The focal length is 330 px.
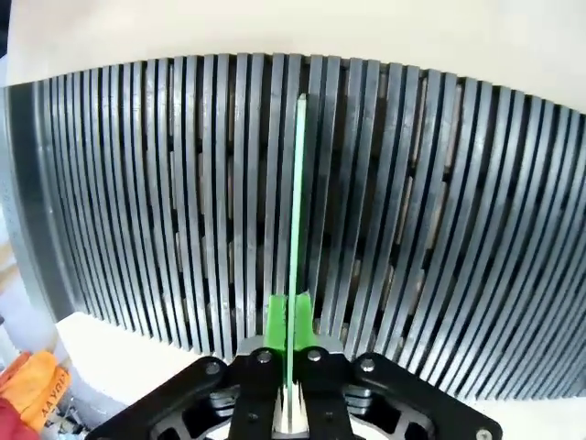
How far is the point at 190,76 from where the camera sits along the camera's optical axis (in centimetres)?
13.9

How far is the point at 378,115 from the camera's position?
134mm

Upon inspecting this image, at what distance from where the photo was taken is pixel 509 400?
172mm

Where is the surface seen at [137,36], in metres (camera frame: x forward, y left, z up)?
(0.155, 0.089, 0.109)

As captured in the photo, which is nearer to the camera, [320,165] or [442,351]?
[320,165]

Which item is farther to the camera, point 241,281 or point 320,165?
point 241,281

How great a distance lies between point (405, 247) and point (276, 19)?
125 millimetres

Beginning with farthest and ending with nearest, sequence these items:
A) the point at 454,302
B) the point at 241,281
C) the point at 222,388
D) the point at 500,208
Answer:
the point at 241,281 → the point at 454,302 → the point at 500,208 → the point at 222,388

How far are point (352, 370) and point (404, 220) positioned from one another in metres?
0.076

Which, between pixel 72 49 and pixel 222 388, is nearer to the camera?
pixel 222 388

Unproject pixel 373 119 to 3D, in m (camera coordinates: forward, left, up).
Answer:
(0.131, -0.034, 0.044)

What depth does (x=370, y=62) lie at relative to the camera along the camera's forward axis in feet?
0.404

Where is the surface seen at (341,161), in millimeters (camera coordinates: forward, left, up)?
(141, -22, 27)

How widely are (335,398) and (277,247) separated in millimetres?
90

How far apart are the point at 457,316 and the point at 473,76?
12.1cm

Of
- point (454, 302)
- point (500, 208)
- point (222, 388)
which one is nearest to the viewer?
point (222, 388)

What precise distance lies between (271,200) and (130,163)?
8.1cm

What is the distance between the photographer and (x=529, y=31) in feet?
0.366

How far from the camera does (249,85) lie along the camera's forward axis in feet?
0.455

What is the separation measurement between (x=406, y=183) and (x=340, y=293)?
0.065m

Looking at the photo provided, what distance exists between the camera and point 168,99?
0.482ft

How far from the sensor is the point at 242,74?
0.135 m

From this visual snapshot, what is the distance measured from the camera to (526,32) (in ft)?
0.369
